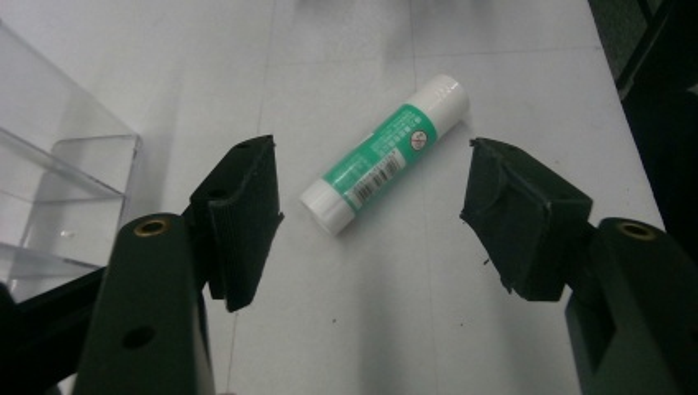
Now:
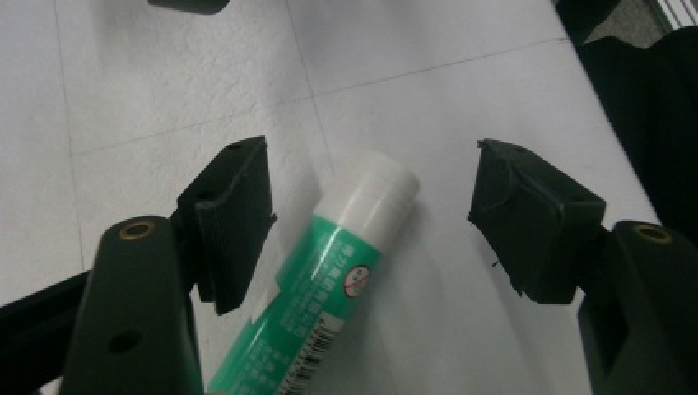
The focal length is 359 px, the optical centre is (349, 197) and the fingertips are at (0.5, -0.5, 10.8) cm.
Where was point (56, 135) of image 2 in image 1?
[261, 54]
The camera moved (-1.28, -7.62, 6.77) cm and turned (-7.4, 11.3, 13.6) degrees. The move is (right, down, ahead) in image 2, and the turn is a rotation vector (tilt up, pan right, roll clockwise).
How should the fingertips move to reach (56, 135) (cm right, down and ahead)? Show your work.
Match in image 1: (261, 54)
Lens distortion: small
Without the rotation = (261, 54) rotated by (7.4, -11.3, -13.6) degrees = (130, 20)
Disparity in y = 20 - 135 = -115 px
Pixels from centre = 20 - 197 = -177 px
Depth = (focal length * move down - pixels from centre * move ahead) / disparity = (359 * (-7.62) - (-177) * 6.77) / (-115) = (-2735.58 - (-1198.29)) / (-115) = -1537.29 / (-115) = 13.4 cm
Right of the camera: about -11.1 cm
Down from the camera: about -2.3 cm
From the fingertips = (right, down, depth) - fingertips = (-11.1, -2.3, 13.4) - (0.5, -0.5, 10.8) = (-11.6, -1.8, 2.6) cm
Between the fingers? no
